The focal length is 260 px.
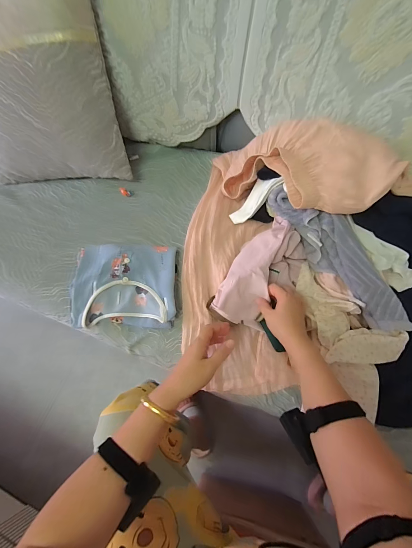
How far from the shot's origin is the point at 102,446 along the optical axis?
0.341m

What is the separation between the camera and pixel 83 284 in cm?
60.1

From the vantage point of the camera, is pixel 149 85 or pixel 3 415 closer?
pixel 149 85

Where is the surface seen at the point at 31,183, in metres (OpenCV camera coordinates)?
(-0.521, -0.271, 0.781)

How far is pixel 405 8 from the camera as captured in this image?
0.442 metres

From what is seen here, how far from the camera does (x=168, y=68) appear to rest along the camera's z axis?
0.622 meters

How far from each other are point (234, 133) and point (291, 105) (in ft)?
0.644

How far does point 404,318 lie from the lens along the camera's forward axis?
51.2 centimetres

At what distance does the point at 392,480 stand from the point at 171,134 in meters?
0.812

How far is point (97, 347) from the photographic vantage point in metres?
1.030

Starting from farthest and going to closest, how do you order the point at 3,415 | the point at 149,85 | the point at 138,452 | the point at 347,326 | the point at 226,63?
the point at 3,415, the point at 149,85, the point at 226,63, the point at 347,326, the point at 138,452

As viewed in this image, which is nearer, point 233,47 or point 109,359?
point 233,47

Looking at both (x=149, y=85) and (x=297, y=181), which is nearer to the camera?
(x=297, y=181)

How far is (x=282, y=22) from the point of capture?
0.507 m

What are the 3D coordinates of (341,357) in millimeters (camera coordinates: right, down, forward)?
(257, 159, 495)

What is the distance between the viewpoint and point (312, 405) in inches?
14.32

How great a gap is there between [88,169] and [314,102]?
0.577m

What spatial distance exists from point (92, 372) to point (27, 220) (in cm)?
61.1

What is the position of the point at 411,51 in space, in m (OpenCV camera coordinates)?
(0.372, -0.404, 0.473)

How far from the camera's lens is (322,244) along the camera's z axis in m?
0.552

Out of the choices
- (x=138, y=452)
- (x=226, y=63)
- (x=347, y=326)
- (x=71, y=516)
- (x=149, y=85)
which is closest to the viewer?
(x=71, y=516)

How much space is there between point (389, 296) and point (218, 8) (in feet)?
2.238

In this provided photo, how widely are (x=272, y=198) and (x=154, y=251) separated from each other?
0.301 m
